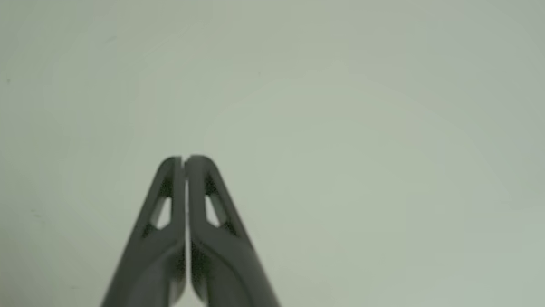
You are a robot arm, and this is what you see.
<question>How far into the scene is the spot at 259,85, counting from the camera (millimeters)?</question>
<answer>735 millimeters</answer>
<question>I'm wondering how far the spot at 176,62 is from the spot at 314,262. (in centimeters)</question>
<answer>50 centimeters</answer>
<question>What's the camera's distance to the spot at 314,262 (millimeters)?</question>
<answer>948 millimeters</answer>
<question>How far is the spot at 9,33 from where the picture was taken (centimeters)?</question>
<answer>62 centimeters</answer>
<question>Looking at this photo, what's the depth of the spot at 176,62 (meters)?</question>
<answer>0.69 meters</answer>
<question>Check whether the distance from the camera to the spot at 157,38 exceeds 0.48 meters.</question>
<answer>Yes</answer>
